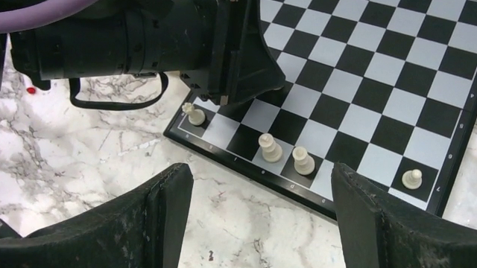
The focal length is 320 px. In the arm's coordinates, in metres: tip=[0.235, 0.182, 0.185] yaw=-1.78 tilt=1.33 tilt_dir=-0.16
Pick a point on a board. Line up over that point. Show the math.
Board: at (393, 60)
Spot straight below the gripper: (305, 228)
Offset right in the image ≈ 0.101 m
Offset up in the image ≈ 0.158 m
Image right, in the arm's axes = (cos(yaw), sin(yaw)) = (cos(-1.78), sin(-1.78)) = (-0.208, -0.978)
Image up, in the arm's axes = (-sin(yaw), cos(yaw)) = (0.978, -0.208)
Move = offset right * image right + offset up * image up = 0.101 * (-0.208, -0.978) + 0.158 * (0.978, -0.208) = (0.134, -0.132) m
Goal = tip + move = (0.235, 0.182) + (0.134, -0.132) = (0.369, 0.050) m
Length of the move = sqrt(0.134^2 + (-0.132)^2) = 0.188 m
Lined up already (within 0.02 m)? 0.188 >= 0.02, so no
